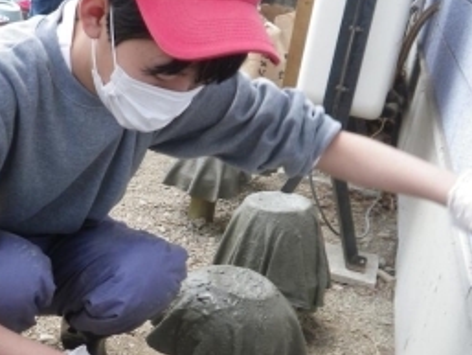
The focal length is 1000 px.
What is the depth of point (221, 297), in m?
1.758
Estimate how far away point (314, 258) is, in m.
2.123
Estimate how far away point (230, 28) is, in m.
1.274
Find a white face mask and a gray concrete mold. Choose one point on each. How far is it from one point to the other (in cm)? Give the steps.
White face mask: pixel (138, 98), depth ~ 142.1 cm
Gray concrete mold: pixel (234, 339), depth ~ 173.0 cm
Difference across the image ~ 40.5 cm
Depth difference = 173.0 - 142.1 = 30.9 cm
Total distance = sqrt(difference across the image**2 + depth difference**2) = sqrt(40.5**2 + 30.9**2) = 50.9 cm
